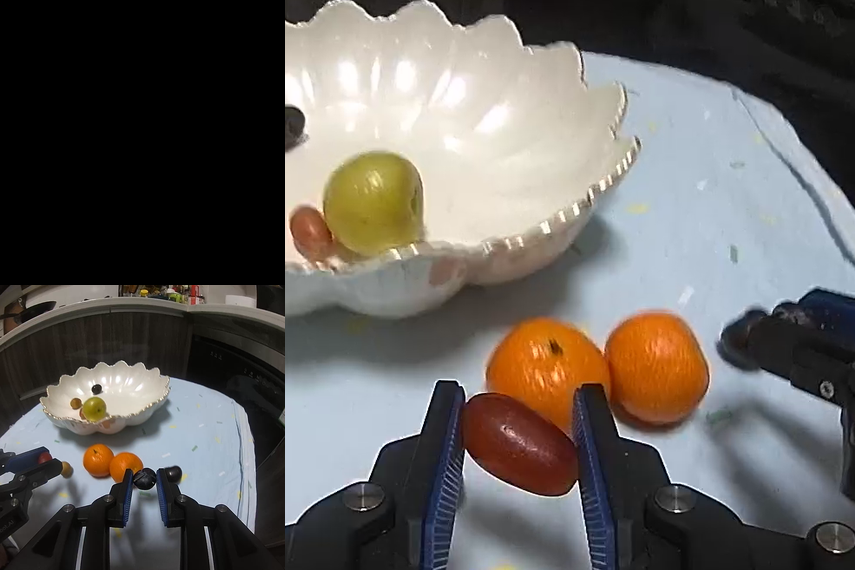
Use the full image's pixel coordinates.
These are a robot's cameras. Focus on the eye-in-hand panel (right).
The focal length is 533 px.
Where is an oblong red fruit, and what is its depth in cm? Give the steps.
Location: (521, 445)
Edge pixels: (497, 478), (539, 414)
Size in the image = √((539 − 497)² + (478 − 414)²) = 77 px
Real size ≈ 1.7 cm
Distance from the camera = focal length × real size ÷ size in the image = 533 × 1.7 ÷ 77 = 11.8 cm
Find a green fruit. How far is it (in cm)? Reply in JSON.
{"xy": [372, 202], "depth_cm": 21.8}
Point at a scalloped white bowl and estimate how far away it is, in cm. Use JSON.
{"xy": [524, 90], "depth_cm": 33.3}
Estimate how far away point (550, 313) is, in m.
0.243
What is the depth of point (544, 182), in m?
0.290
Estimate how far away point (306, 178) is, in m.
0.286
